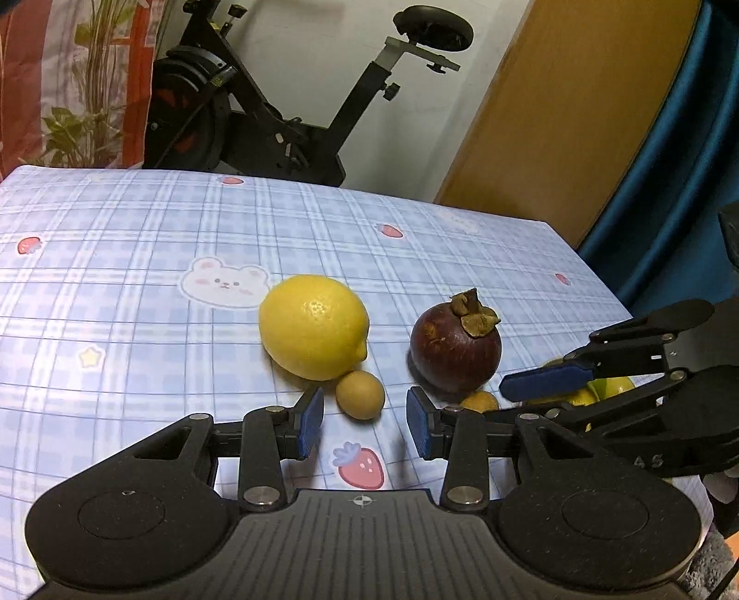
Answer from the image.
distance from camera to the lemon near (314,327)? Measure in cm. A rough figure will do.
15cm
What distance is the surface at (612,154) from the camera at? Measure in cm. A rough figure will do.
45cm
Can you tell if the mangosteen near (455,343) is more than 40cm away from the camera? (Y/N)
N
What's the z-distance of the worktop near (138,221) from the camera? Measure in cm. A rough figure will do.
22cm
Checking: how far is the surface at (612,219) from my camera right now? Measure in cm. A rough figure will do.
52cm
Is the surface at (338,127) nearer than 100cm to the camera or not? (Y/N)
Y
